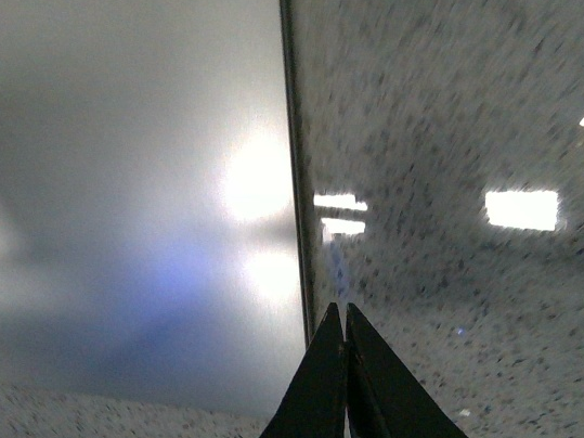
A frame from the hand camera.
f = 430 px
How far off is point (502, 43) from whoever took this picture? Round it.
The camera's distance to point (502, 43) comes out to 13 centimeters.
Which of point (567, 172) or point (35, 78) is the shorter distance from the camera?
Weighing point (567, 172) against point (35, 78) for camera distance, the nearer is point (567, 172).
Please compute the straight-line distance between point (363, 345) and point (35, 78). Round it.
The straight-line distance between point (363, 345) and point (35, 78) is 16 centimeters.
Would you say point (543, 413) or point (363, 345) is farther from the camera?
Of the two, point (543, 413) and point (363, 345), the farther is point (543, 413).
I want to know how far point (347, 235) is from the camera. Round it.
The distance from the camera to point (347, 235) is 16 centimeters.
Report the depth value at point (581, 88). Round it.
The distance from the camera to point (581, 88) is 13 centimeters.
